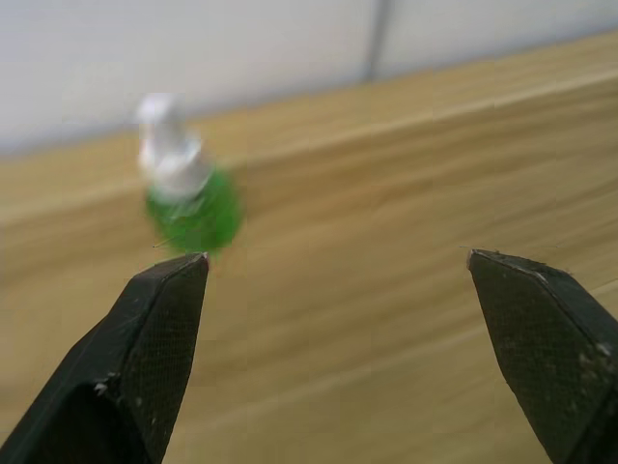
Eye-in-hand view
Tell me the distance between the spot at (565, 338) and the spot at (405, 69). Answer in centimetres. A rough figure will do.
30 cm.
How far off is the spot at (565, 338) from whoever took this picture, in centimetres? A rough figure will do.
6 cm.
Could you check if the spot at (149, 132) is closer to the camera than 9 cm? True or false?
False.
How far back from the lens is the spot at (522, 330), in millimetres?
77 mm.
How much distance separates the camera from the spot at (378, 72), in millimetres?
317 mm.
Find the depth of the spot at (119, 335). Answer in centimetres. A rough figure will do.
6 cm.
